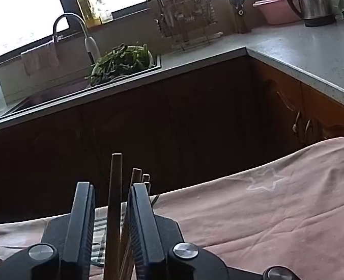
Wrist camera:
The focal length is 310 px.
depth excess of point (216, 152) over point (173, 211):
0.9 m.
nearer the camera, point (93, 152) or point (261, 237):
Point (261, 237).
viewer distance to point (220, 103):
1.2 m.
